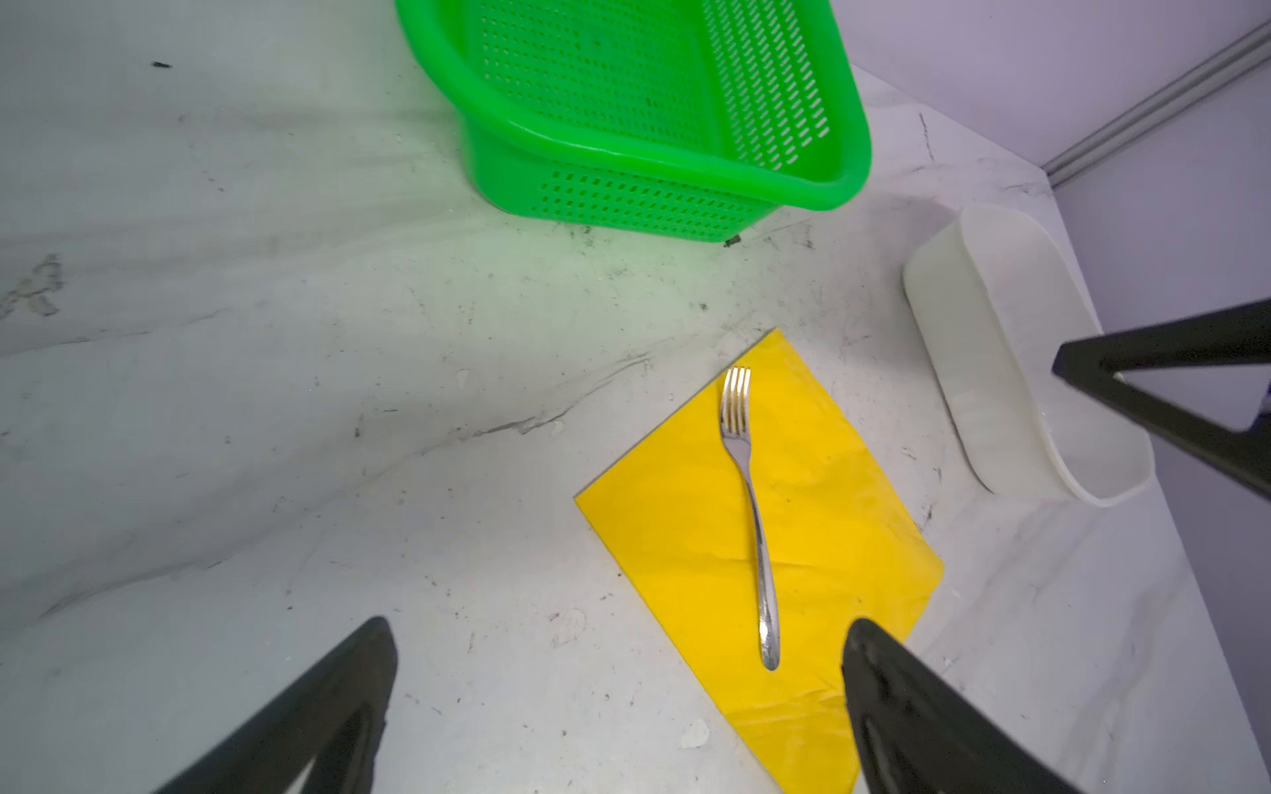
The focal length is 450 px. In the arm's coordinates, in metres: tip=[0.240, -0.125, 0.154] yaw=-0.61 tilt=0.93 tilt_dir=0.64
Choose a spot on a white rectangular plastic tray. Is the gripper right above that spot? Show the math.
White rectangular plastic tray: pixel (990, 384)
Going straight down, the gripper lands at: (504, 620)
Gap right in the image ≈ 0.349 m
Gap up in the image ≈ 0.149 m
Image right, in the arm's axes = (cos(yaw), sin(yaw)) = (cos(-0.61), sin(-0.61)) = (0.820, -0.573)
Image up, in the arm's axes = (-sin(yaw), cos(yaw)) = (0.573, 0.820)
Move = gap right × image right + gap up × image up = 0.349 × (0.820, -0.573) + 0.149 × (0.573, 0.820) = (0.372, -0.078) m
Goal = tip + move = (0.240, -0.125) + (0.372, -0.078) = (0.612, -0.203) m
Distance to move = √(0.372² + (-0.078)²) = 0.380 m
Lined up (within 0.02 m)? 0.380 ≥ 0.02, so no
